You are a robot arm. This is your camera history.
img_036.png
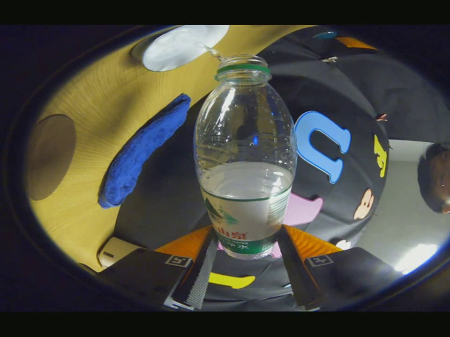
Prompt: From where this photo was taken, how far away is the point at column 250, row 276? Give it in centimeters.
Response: 40 cm or so.

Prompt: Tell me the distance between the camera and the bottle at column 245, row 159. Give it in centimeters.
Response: Around 8 cm.

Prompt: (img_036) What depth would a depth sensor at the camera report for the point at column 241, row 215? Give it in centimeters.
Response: About 9 cm from the camera.

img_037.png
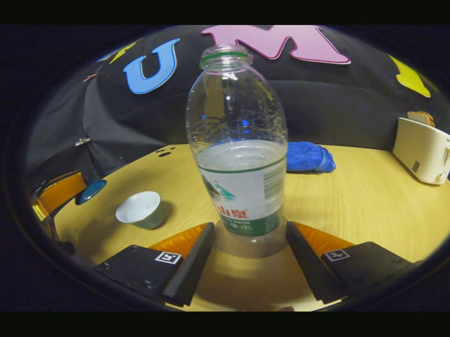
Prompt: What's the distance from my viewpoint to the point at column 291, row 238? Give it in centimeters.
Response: Roughly 11 cm from the viewpoint.

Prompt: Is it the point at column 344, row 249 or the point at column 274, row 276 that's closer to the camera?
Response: the point at column 344, row 249

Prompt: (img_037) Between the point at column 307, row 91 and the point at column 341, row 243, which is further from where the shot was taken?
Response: The point at column 307, row 91 is deeper.

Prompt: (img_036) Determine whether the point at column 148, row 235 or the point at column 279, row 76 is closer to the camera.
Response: The closer one is the point at column 148, row 235.

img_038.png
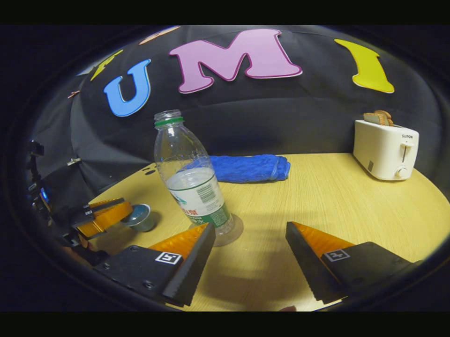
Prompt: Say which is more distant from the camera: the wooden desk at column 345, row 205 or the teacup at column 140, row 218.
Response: The teacup is the farther one.

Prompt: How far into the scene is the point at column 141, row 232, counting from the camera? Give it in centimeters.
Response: The depth is 23 cm.

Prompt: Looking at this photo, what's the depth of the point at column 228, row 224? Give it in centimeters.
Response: The depth is 20 cm.

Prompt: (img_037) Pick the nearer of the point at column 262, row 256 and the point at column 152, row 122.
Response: The point at column 262, row 256 is nearer.

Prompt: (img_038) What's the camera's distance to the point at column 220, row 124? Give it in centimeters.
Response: Roughly 48 cm.

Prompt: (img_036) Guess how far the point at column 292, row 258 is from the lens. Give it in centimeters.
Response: 8 cm or so.

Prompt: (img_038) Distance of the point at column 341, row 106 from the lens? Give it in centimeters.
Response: Roughly 30 cm.

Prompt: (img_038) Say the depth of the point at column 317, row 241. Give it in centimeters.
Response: About 8 cm.

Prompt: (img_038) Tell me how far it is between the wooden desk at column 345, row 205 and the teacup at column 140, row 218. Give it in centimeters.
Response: It comes to 39 cm.

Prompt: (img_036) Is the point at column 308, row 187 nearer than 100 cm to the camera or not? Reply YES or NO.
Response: YES.

